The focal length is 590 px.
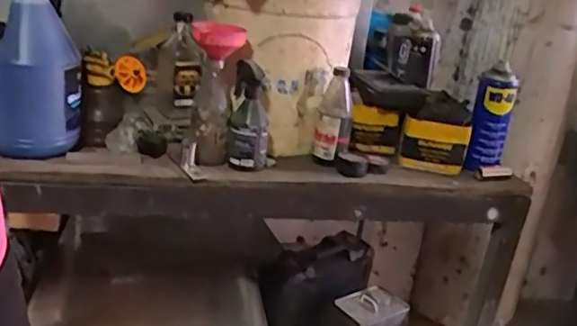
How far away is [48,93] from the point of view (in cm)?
89.3

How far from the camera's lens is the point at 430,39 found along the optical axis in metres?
1.232

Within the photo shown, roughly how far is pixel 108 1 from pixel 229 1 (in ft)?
1.137

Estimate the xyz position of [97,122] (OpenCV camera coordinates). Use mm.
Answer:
(-323, -69, 1004)

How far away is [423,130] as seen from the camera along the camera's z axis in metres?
1.051

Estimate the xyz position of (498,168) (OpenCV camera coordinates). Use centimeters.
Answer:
(37.5, 1.0, 106.2)

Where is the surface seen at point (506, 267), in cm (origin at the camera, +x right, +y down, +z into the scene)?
(42.2, 20.1, 115.0)

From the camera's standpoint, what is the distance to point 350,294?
1392 millimetres

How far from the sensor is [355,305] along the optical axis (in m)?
1.386

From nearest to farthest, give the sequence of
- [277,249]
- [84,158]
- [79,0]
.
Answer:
[84,158]
[79,0]
[277,249]

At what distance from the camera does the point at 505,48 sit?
1.778 metres

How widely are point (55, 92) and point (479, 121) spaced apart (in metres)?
0.714

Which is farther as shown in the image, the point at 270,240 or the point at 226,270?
the point at 270,240

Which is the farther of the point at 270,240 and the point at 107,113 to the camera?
the point at 270,240

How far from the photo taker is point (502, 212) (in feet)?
3.494

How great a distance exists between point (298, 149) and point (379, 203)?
16.8 cm

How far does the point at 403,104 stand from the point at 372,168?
127 millimetres

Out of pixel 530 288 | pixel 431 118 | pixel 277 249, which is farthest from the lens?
pixel 530 288

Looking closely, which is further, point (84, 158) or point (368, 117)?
point (368, 117)

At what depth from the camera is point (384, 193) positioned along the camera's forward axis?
0.990m

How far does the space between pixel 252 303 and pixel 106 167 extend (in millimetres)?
418

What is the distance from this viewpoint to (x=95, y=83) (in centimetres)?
97.8

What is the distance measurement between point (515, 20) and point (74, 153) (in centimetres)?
131.9
